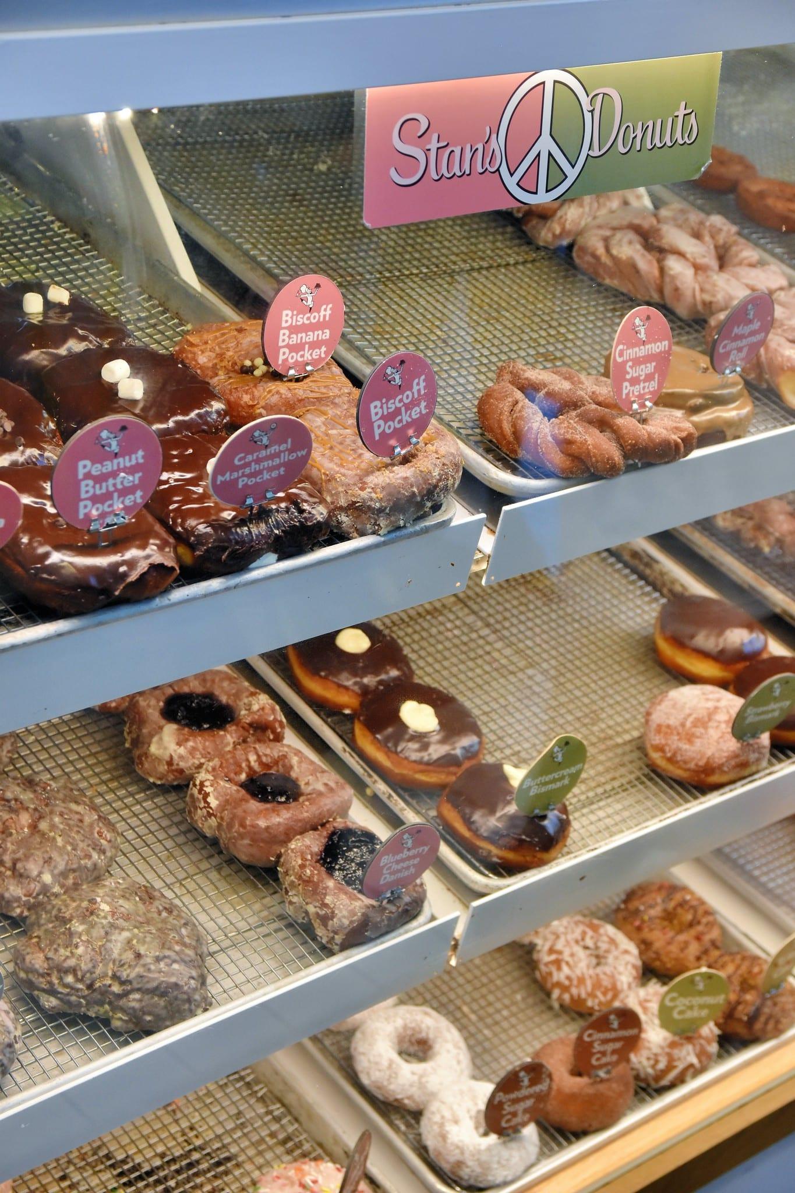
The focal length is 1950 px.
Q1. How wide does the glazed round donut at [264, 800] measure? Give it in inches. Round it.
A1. 4 inches

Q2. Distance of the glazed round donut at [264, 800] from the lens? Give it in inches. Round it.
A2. 46 inches

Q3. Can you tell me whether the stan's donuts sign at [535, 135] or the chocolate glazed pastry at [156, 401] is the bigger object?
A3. the stan's donuts sign

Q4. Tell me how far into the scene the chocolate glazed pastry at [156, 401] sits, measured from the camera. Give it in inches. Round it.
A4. 40 inches

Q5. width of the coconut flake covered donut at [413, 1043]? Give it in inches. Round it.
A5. 3 inches

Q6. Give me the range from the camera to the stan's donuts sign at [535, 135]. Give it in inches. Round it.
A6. 40 inches

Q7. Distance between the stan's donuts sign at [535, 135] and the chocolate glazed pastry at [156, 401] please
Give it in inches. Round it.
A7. 10 inches

